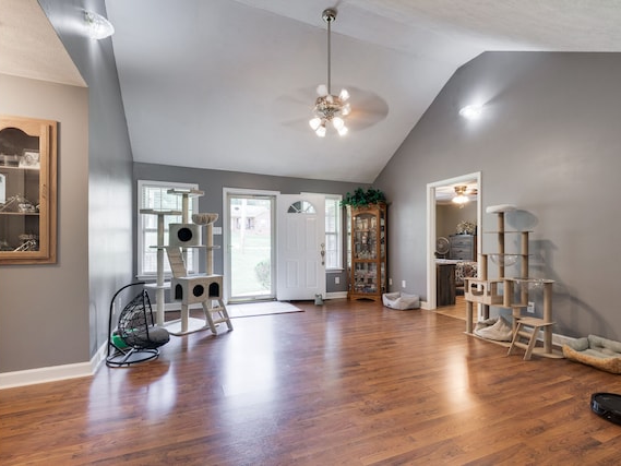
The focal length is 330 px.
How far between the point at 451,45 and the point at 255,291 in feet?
16.5

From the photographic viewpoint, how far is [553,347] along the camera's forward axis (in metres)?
3.42

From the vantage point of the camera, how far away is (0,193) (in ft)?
4.58

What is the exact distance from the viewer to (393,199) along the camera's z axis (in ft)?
20.3

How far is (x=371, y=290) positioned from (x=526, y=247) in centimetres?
319

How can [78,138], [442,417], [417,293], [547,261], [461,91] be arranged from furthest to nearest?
1. [417,293]
2. [461,91]
3. [547,261]
4. [78,138]
5. [442,417]

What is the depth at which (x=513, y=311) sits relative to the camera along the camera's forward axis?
3.48m

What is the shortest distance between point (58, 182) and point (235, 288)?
3820mm

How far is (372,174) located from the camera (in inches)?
261

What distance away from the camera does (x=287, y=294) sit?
6174mm

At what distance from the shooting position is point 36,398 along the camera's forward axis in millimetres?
2471

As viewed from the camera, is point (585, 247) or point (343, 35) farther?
point (343, 35)

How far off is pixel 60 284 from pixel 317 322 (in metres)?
2.94

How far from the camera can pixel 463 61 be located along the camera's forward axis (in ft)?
14.8

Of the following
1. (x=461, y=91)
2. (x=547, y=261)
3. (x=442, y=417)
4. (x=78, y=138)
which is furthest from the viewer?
(x=461, y=91)

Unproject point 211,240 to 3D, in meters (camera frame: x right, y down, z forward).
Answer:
(-1.28, 0.10, 4.34)

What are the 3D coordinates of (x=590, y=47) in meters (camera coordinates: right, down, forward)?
(2.48, -1.64, 2.82)

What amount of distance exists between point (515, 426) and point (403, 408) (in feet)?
2.20

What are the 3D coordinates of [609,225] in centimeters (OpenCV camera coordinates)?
(285, -7, 302)

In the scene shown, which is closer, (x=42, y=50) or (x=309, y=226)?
(x=42, y=50)

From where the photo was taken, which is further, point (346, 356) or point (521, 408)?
point (346, 356)

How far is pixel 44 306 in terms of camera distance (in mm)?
2735

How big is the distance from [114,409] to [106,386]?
0.45m
